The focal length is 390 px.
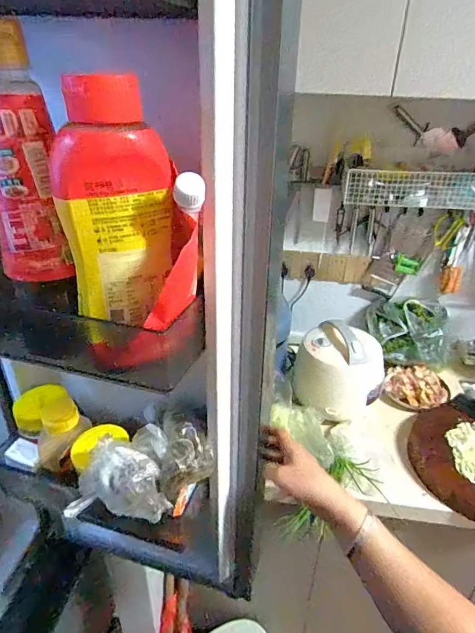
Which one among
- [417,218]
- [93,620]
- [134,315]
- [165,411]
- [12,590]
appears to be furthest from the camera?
[417,218]

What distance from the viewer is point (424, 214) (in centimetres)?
106.8

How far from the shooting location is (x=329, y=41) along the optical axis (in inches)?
36.22

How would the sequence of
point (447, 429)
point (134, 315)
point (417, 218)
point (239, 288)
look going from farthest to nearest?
point (417, 218)
point (447, 429)
point (239, 288)
point (134, 315)

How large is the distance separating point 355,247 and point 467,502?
0.703 metres

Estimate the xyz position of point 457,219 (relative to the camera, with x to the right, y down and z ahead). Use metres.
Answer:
(0.599, -0.266, 1.043)

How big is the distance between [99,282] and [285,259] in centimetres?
96.5

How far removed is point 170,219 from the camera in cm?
33.9

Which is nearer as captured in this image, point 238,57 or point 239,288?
point 238,57

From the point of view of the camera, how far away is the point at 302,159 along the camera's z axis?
1076mm

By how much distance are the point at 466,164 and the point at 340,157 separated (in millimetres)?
356

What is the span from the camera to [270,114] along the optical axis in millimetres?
310

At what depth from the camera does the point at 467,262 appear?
110.7 centimetres

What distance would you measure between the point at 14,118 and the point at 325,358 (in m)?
0.830

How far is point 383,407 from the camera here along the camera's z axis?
108.8cm

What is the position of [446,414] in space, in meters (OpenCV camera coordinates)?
(0.535, 0.250, 1.000)

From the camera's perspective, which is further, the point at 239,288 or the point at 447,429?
the point at 447,429

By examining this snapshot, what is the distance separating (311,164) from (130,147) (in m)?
0.881

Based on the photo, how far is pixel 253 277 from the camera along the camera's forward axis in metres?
0.386

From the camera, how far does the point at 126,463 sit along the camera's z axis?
424 mm

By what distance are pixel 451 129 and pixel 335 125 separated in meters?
0.338

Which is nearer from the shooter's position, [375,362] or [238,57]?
[238,57]

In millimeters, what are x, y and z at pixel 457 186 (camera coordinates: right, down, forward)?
(545, -322, 944)
